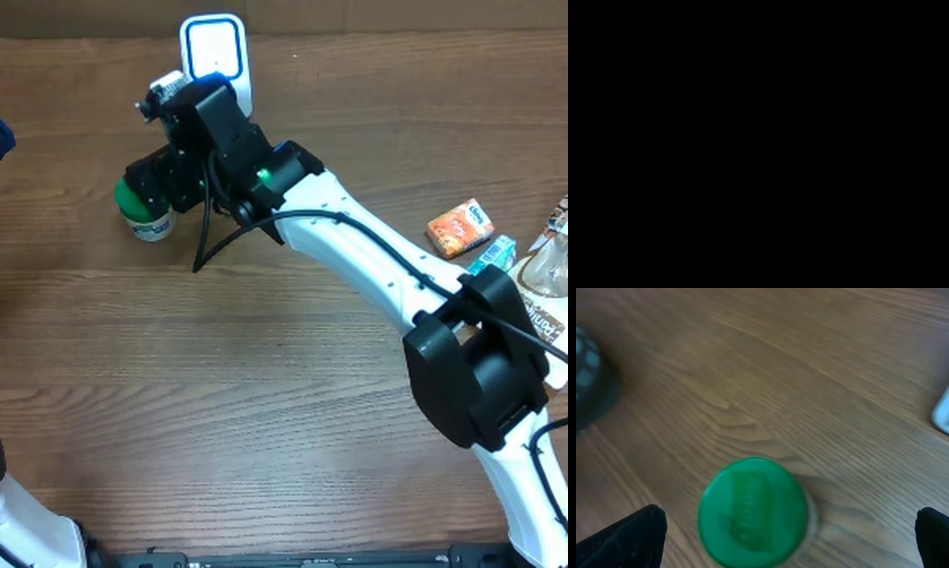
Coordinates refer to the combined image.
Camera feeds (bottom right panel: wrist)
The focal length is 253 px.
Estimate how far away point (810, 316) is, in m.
0.32
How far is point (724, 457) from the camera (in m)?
0.26
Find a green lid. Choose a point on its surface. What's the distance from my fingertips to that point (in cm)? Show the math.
Where the fingertips would meet: at (795, 519), depth ≈ 9.5 cm
Green lid: at (753, 512), depth ≈ 14.6 cm
Ahead = object depth − fingertip depth = 14.6 − 9.5 = 5.1 cm
Right of the fingertips ≈ -2.4 cm
Down from the fingertips ≈ 1.5 cm
Straight-line distance = √(ahead² + right² + down²) = √(5.1² + (-2.4)² + 1.5²) = 5.8 cm
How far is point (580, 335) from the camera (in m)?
0.27
